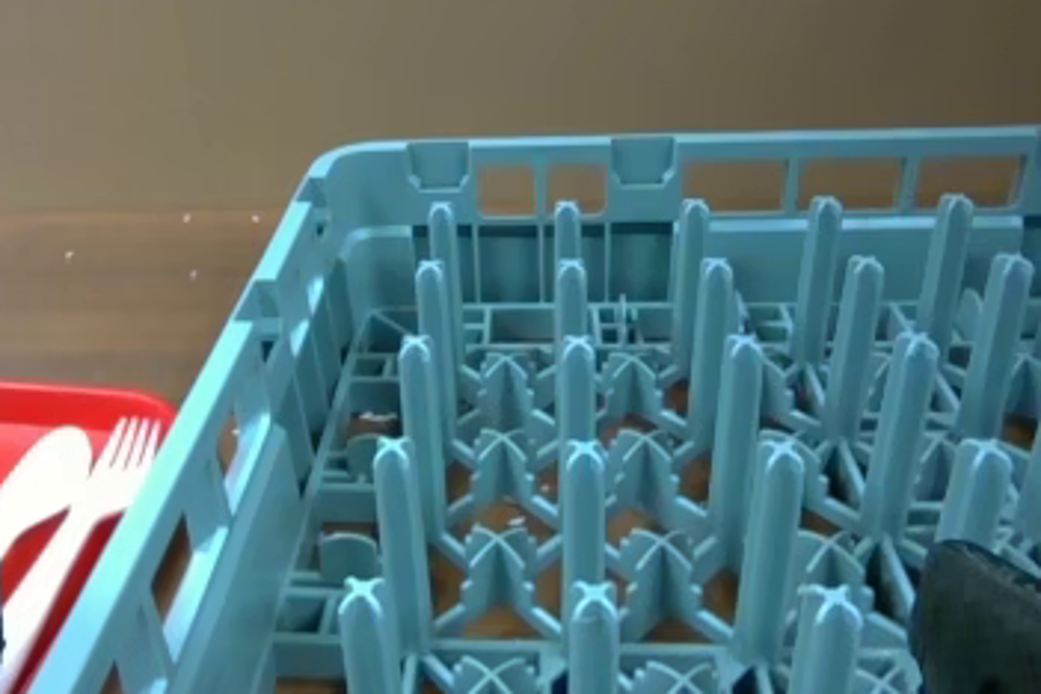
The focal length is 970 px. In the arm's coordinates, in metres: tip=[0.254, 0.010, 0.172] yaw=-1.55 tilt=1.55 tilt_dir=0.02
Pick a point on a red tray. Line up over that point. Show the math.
Red tray: pixel (13, 410)
Spot straight below the gripper: below the image
Offset right in the image ≈ -0.212 m
Offset up in the image ≈ 0.286 m
Image right, in the arm's axes = (cos(yaw), sin(yaw)) = (cos(-1.55), sin(-1.55)) = (0.021, -1.000)
Image up, in the arm's axes = (-sin(yaw), cos(yaw)) = (1.000, 0.021)
Move = offset right × image right + offset up × image up = -0.212 × (0.021, -1.000) + 0.286 × (1.000, 0.021) = (0.282, 0.218) m
Goal = tip + move = (0.254, 0.010) + (0.282, 0.218) = (0.536, 0.228) m
Length of the move = √(0.282² + 0.218²) = 0.356 m
Already lined up (within 0.02 m)? 0.356 ≥ 0.02, so no
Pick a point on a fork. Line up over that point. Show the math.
Fork: pixel (66, 544)
Spot straight below the gripper: below the image
Offset right in the image ≈ -0.151 m
Offset up in the image ≈ 0.194 m
Image right, in the arm's axes = (cos(yaw), sin(yaw)) = (cos(-1.55), sin(-1.55)) = (0.021, -1.000)
Image up, in the arm's axes = (-sin(yaw), cos(yaw)) = (1.000, 0.021)
Move = offset right × image right + offset up × image up = -0.151 × (0.021, -1.000) + 0.194 × (1.000, 0.021) = (0.191, 0.155) m
Goal = tip + move = (0.254, 0.010) + (0.191, 0.155) = (0.445, 0.165) m
Length of the move = √(0.191² + 0.155²) = 0.246 m
Already lined up (within 0.02 m)? 0.246 ≥ 0.02, so no
